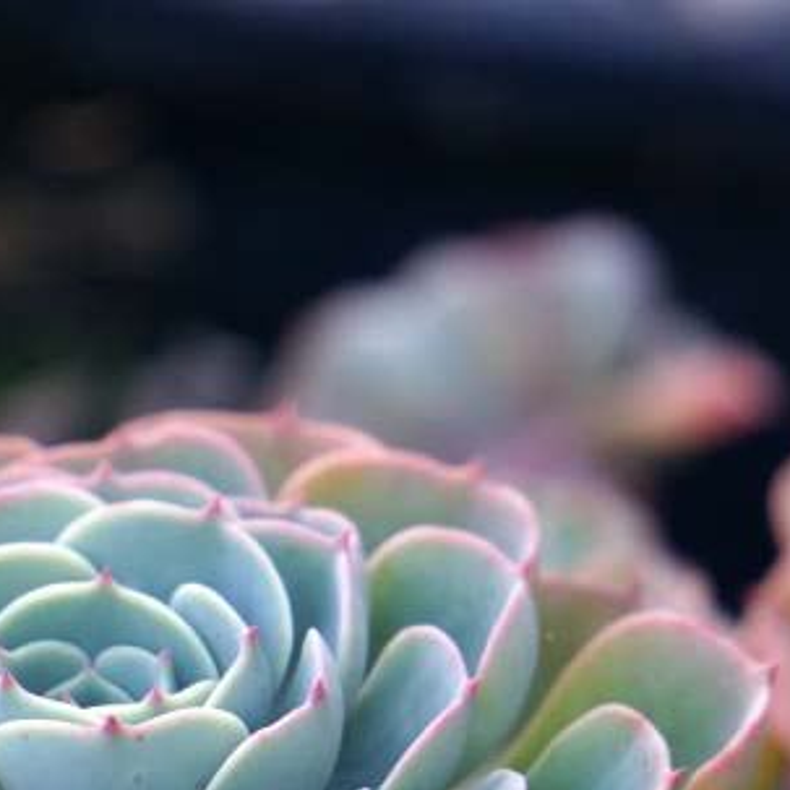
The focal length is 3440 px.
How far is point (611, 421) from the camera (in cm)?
58.0
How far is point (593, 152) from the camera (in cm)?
77.1
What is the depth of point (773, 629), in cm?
42.7
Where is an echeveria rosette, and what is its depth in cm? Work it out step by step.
Pixel: (527, 353)
Endpoints: (288, 342), (773, 368)
Apparent span = √((773 - 288)² + (368 - 342)²) = 486 px
Actual span ≈ 8.2 cm
Distance from the camera = focal length · actual span / apparent span = 3440 · 8.2 / 486 = 58.0 cm
